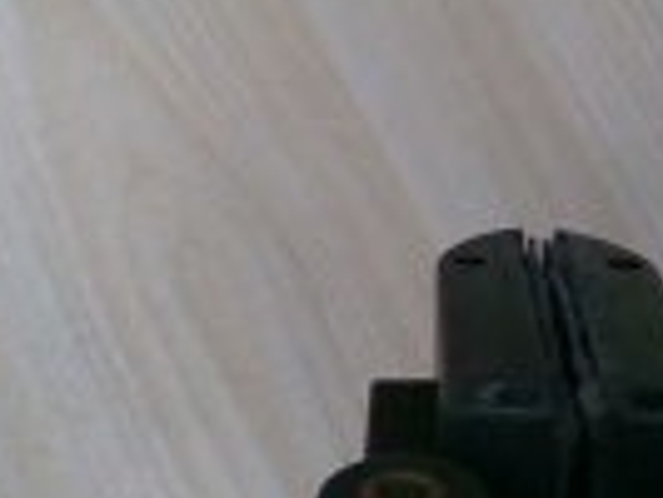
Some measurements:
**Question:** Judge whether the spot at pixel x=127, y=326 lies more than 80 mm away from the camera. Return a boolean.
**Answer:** True

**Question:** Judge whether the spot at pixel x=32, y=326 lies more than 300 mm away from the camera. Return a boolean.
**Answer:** False

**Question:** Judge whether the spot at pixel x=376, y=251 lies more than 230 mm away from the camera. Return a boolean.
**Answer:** False

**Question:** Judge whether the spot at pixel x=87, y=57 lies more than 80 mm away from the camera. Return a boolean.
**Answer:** True

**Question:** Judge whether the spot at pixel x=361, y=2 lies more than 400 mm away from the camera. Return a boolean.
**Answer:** False

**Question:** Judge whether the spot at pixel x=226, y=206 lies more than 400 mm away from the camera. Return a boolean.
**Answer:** False

